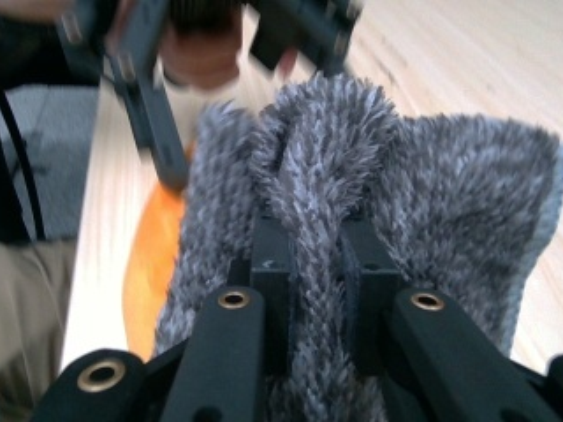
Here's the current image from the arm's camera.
Prompt: Estimate depth: the cloth seen at (x=460, y=203).
Options: 3 cm | 9 cm | 5 cm | 15 cm
Response: 9 cm

Prompt: Estimate depth: point (x=484, y=254).
Options: 4 cm | 9 cm | 38 cm | 19 cm
Response: 9 cm

Prompt: Estimate depth: point (x=240, y=245).
Options: 13 cm | 4 cm | 6 cm | 9 cm
Response: 9 cm

Prompt: Estimate depth: point (x=301, y=122).
Options: 14 cm | 8 cm | 36 cm | 22 cm
Response: 8 cm

Prompt: Estimate depth: point (x=350, y=95).
Options: 8 cm | 30 cm | 16 cm | 4 cm
Response: 8 cm

Prompt: Estimate depth: point (x=194, y=222).
Options: 6 cm | 9 cm
Response: 9 cm

Prompt: Any idea how far point (x=194, y=222) is from the cloth seen at (x=460, y=203)?
Options: 6 cm | 4 cm
Response: 6 cm

Prompt: What's the depth to point (x=44, y=261)?
Options: 32 cm | 65 cm
Response: 32 cm

